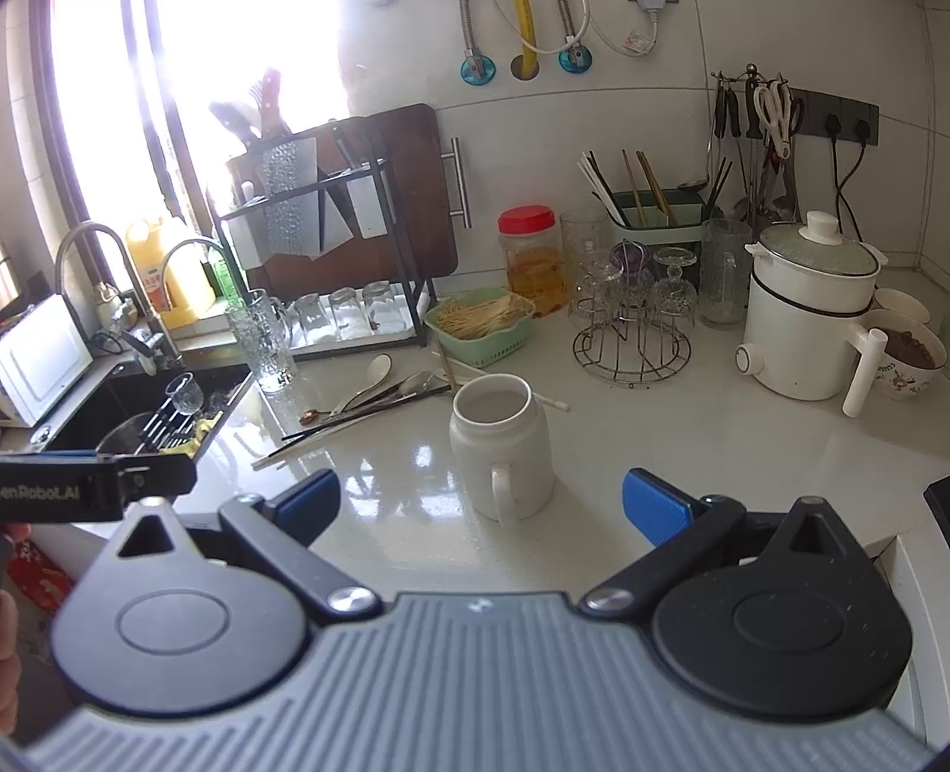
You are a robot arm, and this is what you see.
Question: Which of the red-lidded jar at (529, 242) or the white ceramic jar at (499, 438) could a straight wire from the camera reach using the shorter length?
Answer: the white ceramic jar

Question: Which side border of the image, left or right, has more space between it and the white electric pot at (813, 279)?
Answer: left

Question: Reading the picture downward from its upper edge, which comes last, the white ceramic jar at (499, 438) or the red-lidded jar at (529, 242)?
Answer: the white ceramic jar

